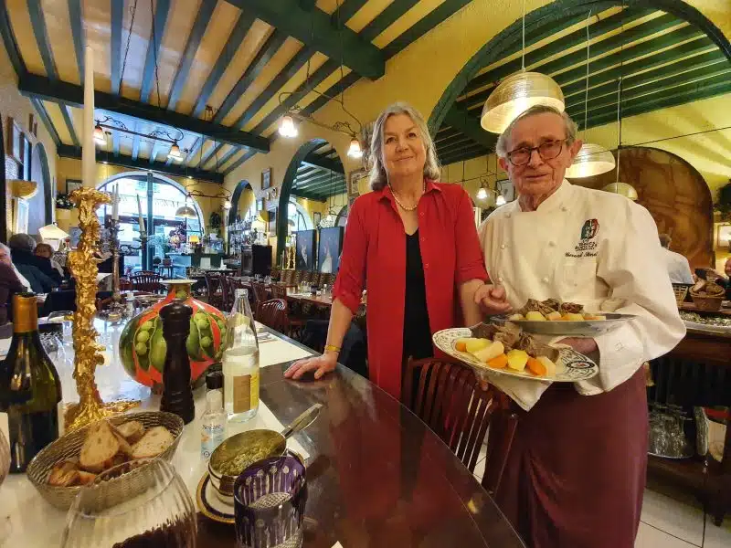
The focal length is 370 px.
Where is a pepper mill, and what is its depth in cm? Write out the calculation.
Position in the image: (176, 362)
Endpoints: (174, 300), (185, 423)
Span in the image = √((185 − 174)² + (423 − 300)²) = 123 px
True span ≈ 23.8 cm
Distance from the camera = focal length × true span / span in the image = 370 × 23.8 / 123 = 71.6 cm
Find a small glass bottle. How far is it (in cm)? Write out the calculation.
Position in the image: (241, 362)
Endpoints: (240, 421), (241, 289)
Span in the image = √((241 − 240)² + (421 − 289)²) = 132 px
True span ≈ 26.6 cm
Distance from the camera = focal length × true span / span in the image = 370 × 26.6 / 132 = 74.6 cm
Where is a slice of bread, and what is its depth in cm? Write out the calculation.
Position in the image: (100, 447)
Endpoints: (90, 471), (109, 424)
Span in the image = √((109 − 90)² + (471 − 424)²) = 51 px
True span ≈ 7.2 cm
Distance from the camera = focal length × true span / span in the image = 370 × 7.2 / 51 = 52.2 cm
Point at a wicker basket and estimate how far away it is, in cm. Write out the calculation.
Position in the image: (74, 449)
Endpoints: (32, 482), (182, 424)
Span in the image = √((182 − 32)² + (482 − 424)²) = 161 px
True span ≈ 22.5 cm
Distance from the camera = focal length × true span / span in the image = 370 × 22.5 / 161 = 51.7 cm
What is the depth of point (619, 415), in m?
0.893
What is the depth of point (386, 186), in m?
1.239
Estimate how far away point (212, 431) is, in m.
0.669
